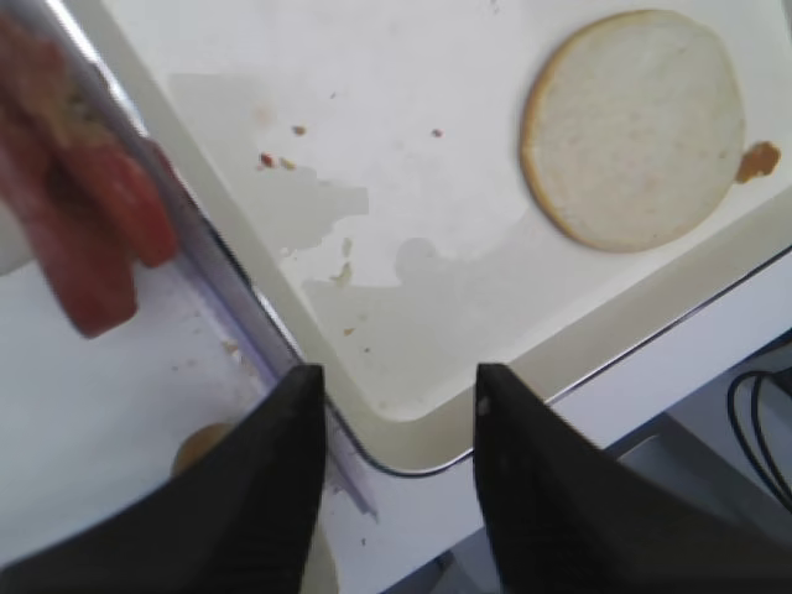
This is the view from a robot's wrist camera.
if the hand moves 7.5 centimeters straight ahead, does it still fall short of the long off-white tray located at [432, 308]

Yes

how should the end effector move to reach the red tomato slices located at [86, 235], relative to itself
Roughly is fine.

Left: 8 centimeters, then up: 2 centimeters, then forward: 5 centimeters

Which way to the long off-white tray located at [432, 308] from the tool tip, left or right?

Right

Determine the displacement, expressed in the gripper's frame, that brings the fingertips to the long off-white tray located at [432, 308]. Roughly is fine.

Right: 1 centimeter, then down: 3 centimeters, then forward: 12 centimeters

